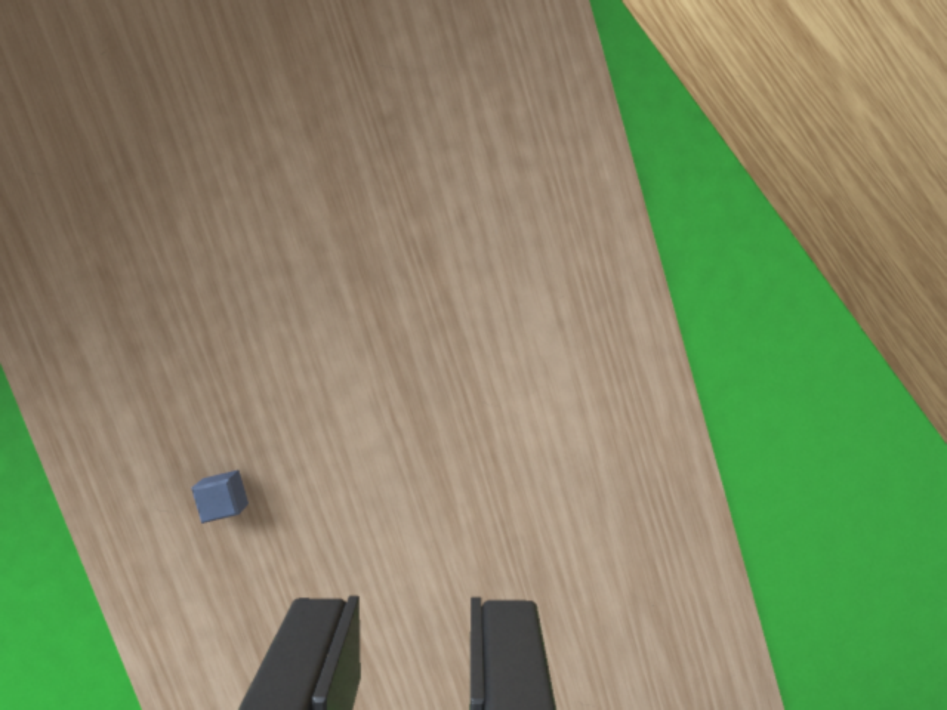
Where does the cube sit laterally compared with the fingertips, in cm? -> left by 11.5 centimetres
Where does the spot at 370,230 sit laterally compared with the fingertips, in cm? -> left by 4.1 centimetres
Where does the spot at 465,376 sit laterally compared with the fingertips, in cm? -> right by 0.8 centimetres
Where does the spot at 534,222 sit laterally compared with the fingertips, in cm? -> right by 4.5 centimetres
